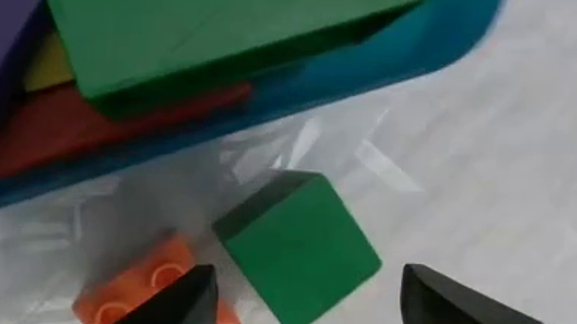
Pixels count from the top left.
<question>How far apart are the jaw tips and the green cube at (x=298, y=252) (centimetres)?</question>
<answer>approximately 1.9cm</answer>
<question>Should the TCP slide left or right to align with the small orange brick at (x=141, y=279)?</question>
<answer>left</answer>
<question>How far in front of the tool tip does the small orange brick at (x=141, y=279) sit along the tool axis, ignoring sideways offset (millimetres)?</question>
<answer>approximately 23mm</answer>
